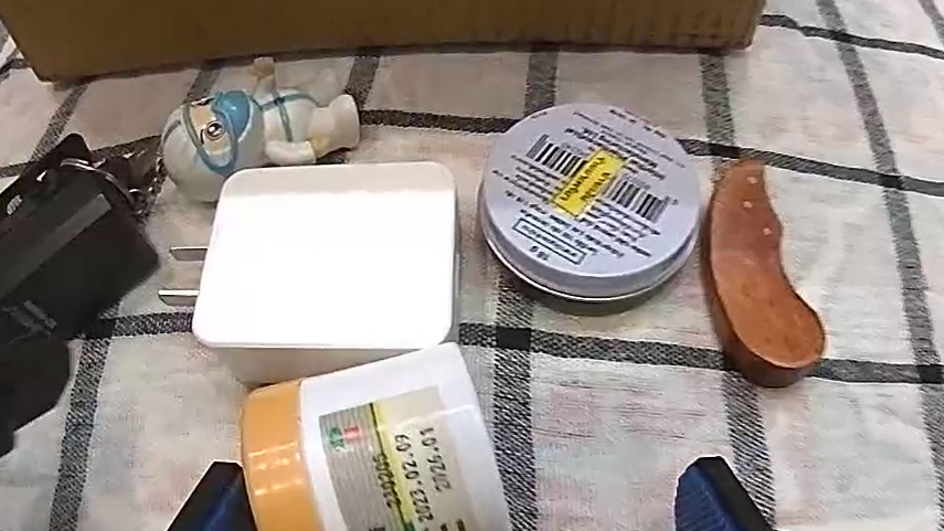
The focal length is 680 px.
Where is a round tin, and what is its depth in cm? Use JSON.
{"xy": [586, 191], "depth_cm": 14.6}
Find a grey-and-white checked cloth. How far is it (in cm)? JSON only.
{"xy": [942, 76], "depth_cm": 18.4}
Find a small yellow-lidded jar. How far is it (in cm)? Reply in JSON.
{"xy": [372, 469], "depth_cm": 10.1}
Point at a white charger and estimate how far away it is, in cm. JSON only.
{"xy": [329, 265], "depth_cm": 13.6}
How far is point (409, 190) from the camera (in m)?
0.144
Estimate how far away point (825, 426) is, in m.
0.137
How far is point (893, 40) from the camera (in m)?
0.192
